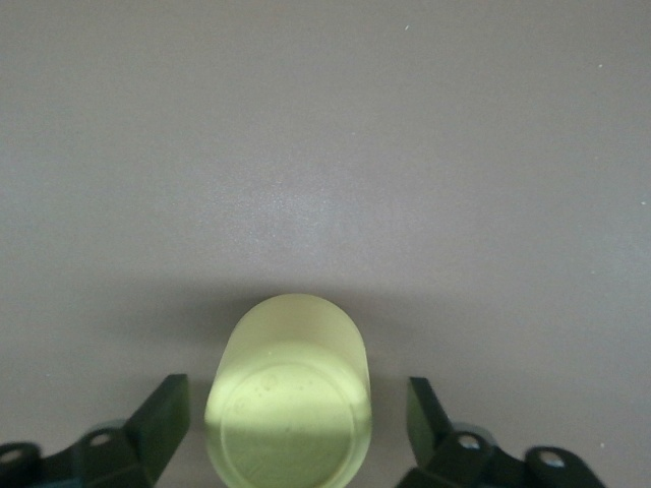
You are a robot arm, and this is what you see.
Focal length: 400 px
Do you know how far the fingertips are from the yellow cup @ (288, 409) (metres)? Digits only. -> 0.037
